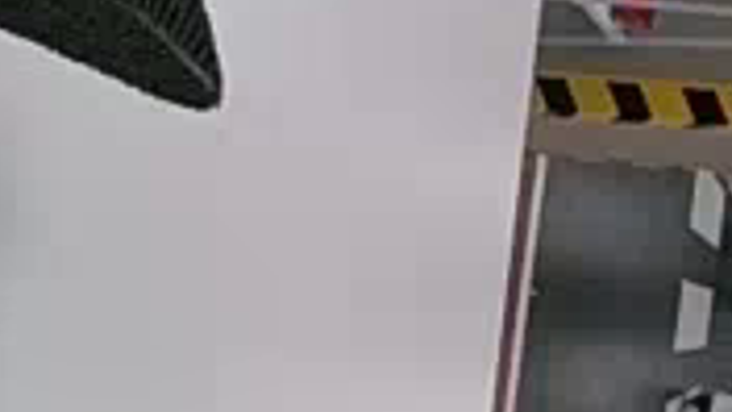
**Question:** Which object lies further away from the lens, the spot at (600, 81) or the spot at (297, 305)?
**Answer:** The spot at (600, 81).

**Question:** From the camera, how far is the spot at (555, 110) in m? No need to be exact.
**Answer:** 2.3 m.

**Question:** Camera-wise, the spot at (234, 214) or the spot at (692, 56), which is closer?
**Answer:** The spot at (234, 214).

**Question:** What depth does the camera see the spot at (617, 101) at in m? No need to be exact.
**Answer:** 2.2 m.

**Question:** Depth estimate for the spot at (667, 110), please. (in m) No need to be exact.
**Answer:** 2.2 m.

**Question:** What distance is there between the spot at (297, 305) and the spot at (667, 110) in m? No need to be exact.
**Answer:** 1.9 m.

